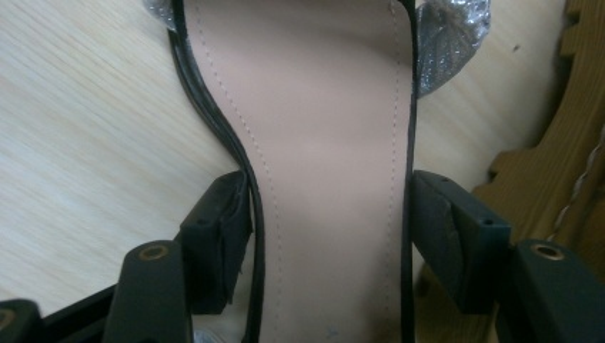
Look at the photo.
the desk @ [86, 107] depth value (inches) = 4
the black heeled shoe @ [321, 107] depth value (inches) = 4
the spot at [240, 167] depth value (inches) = 4
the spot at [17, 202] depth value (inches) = 4
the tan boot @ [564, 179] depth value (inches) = 4
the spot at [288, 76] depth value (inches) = 4
